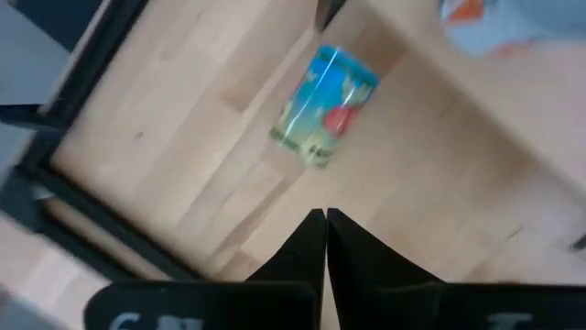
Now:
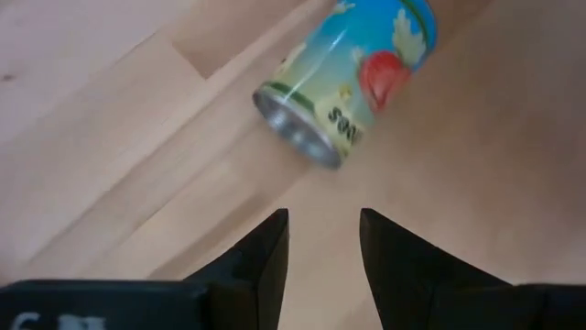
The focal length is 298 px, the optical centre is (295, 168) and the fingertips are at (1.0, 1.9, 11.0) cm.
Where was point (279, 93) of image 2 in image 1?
[278, 139]
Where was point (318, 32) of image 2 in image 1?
[296, 95]
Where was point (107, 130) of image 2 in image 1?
[195, 154]
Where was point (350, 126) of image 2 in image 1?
[323, 151]
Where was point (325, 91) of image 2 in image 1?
[304, 137]
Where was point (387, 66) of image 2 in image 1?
[340, 113]
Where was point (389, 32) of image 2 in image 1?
[339, 94]
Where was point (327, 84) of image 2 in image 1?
[304, 133]
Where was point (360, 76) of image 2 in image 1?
[324, 123]
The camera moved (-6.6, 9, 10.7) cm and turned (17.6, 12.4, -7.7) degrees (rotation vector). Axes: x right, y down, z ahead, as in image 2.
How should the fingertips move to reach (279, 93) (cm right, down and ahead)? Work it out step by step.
In image 1: (278, 139)
Lens distortion: small
Without the rotation = (278, 139) rotated by (-17.6, -12.4, 7.7) degrees = (208, 226)
Disparity in y = 226 - 93 = 133 px
Pixels from centre = 226 - 168 = 58 px
Depth = (focal length * move down - pixels from centre * move ahead) / disparity = (298 * 9 - 58 * 10.7) / 133 = (2682 - 620.6) / 133 = 2061.4 / 133 = 15.5 cm
Right of the camera = (x - centre x) * depth / focal length = (279 - 295) * 15.5 / 298 = -0.8 cm
Down from the camera = (y - centre y) * depth / focal length = (93 - 168) * 15.5 / 298 = -3.9 cm
Offset = (right, down, depth) - fingertips = (-0.8, -3.9, 15.5) - (1.0, 1.9, 11.0) = (-1.8, -5.8, 4.5) cm
Between the fingers? no
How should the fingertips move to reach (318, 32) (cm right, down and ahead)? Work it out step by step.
In image 1: (296, 95)
Lens distortion: small
Without the rotation = (296, 95) rotated by (-17.6, -12.4, 7.7) degrees = (235, 184)
Disparity in y = 184 - 32 = 152 px
Pixels from centre = 184 - 168 = 16 px
Depth = (focal length * move down - pixels from centre * move ahead) / disparity = (298 * 9 - 16 * 10.7) / 152 = (2682 - 171.2) / 152 = 2510.8 / 152 = 16.5 cm
Right of the camera = (x - centre x) * depth / focal length = (318 - 295) * 16.5 / 298 = 1.3 cm
Down from the camera = (y - centre y) * depth / focal length = (32 - 168) * 16.5 / 298 = -7.5 cm
Offset = (right, down, depth) - fingertips = (1.3, -7.5, 16.5) - (1.0, 1.9, 11.0) = (0.3, -9.4, 5.5) cm
Between the fingers? no
